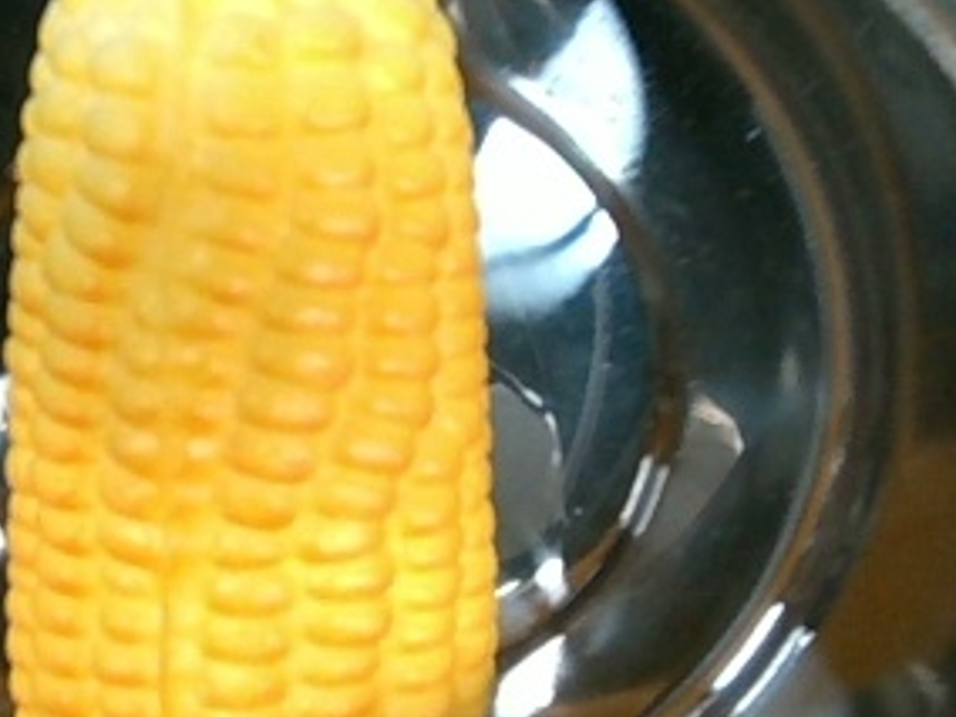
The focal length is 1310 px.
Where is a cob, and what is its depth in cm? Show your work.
Position in the image: (254, 533)
Edges: (8, 351), (483, 351)
Size in pixels = 483 − 8 = 475 px
Real size ≈ 4.2 cm
Depth = focal length × real size / size in pixels = 1310 × 4.2 / 475 = 11.6 cm
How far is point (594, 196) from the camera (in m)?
0.220
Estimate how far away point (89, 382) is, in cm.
11.0
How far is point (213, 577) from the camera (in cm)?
11.2
